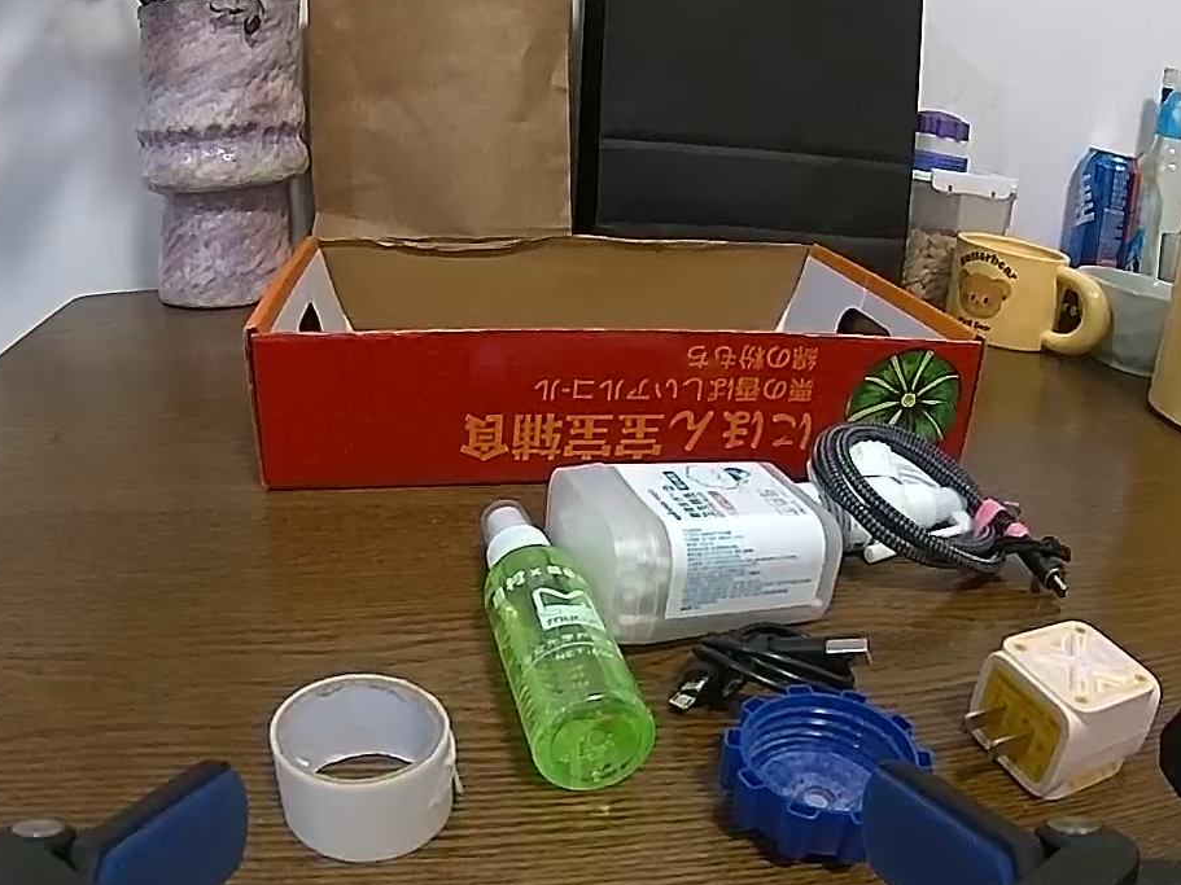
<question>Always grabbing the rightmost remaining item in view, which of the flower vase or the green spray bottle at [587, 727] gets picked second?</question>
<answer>the flower vase</answer>
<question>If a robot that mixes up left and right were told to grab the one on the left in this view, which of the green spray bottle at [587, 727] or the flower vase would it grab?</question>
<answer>the green spray bottle</answer>
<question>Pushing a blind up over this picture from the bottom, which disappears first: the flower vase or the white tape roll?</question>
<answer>the white tape roll</answer>
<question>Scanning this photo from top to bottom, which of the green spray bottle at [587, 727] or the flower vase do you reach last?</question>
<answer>the green spray bottle</answer>
